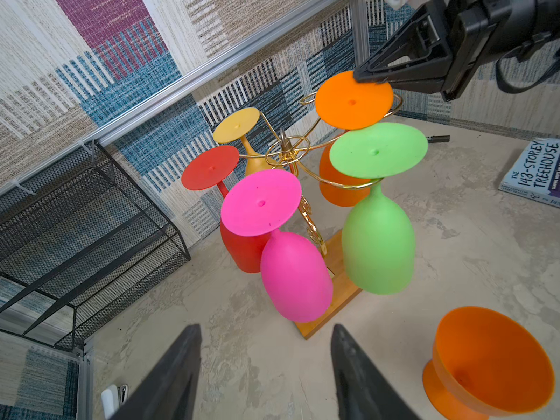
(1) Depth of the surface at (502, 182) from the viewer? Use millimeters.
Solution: 516
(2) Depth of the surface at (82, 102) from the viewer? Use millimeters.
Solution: 446
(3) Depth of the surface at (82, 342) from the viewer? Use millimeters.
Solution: 621
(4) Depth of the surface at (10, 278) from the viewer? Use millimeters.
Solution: 471
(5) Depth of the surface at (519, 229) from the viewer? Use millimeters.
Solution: 465
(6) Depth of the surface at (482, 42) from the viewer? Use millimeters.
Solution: 200
